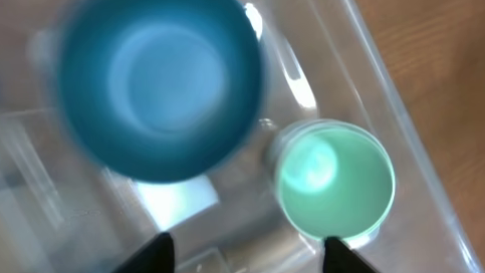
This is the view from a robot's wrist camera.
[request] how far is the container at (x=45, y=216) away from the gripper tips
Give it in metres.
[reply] About 0.336 metres
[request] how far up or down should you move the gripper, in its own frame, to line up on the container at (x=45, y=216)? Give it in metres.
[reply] Down by 0.160 metres
